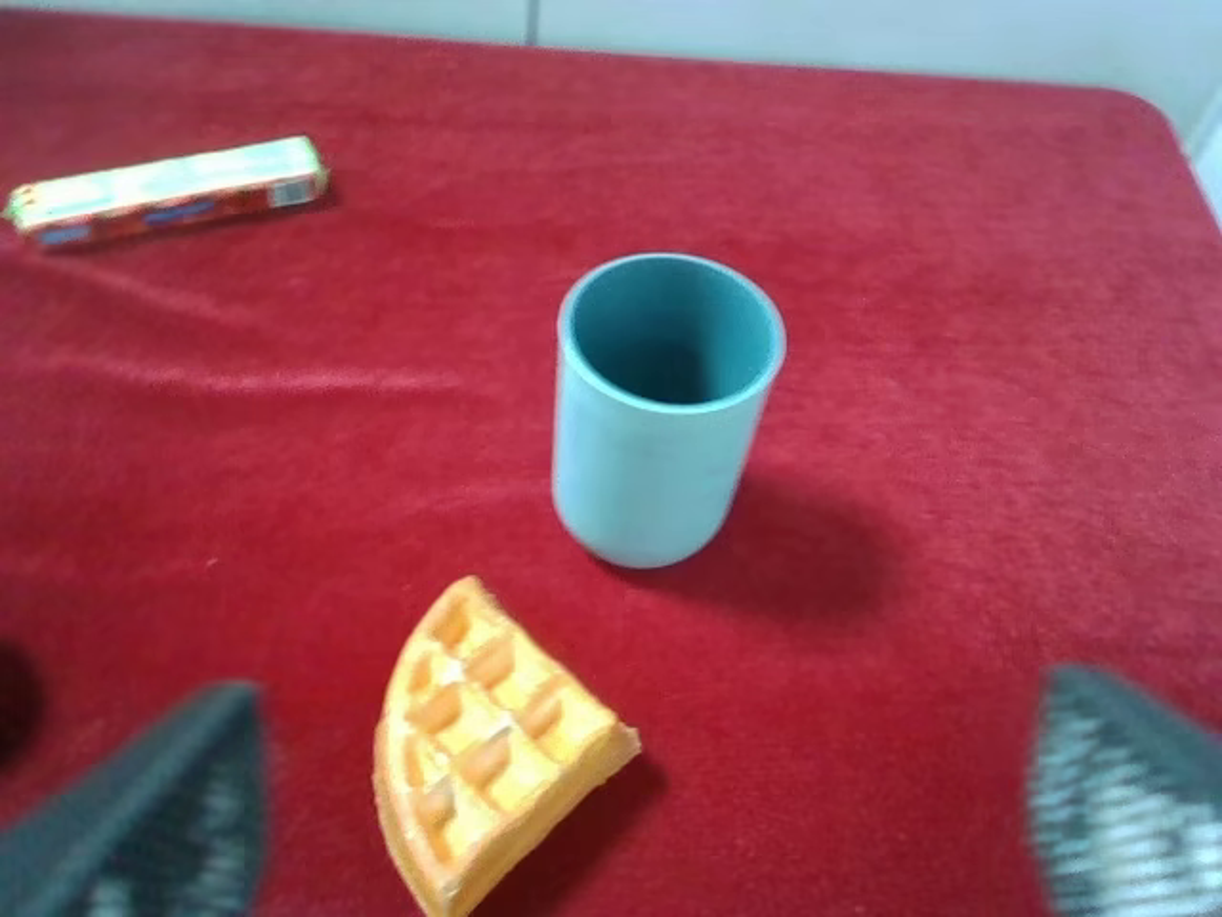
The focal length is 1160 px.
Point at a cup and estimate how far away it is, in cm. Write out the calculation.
Location: (673, 342)
Endpoints: (662, 564), (674, 254)
Size in pixels = sqrt((674 - 662)^2 + (564 - 254)^2) = 310 px
Physical size: about 11.3 cm
Distance from the camera = focal length * physical size / size in pixels = 1160 * 11.3 / 310 = 42.3 cm
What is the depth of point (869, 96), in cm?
65.1
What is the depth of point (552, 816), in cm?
35.8
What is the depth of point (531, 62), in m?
0.64
